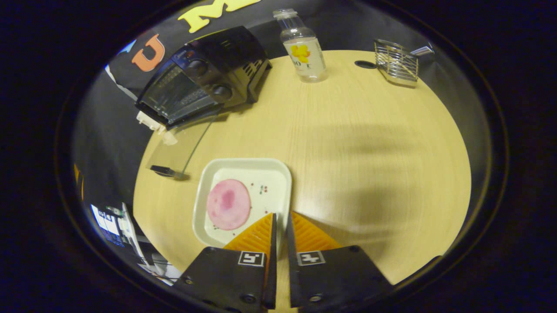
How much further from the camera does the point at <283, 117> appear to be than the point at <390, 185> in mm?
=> around 93 mm
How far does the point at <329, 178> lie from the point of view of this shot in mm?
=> around 141 mm
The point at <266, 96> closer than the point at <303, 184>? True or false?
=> false
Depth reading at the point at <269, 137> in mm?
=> around 195 mm
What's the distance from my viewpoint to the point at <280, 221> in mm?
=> around 133 mm
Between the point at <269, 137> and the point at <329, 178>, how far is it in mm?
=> around 104 mm
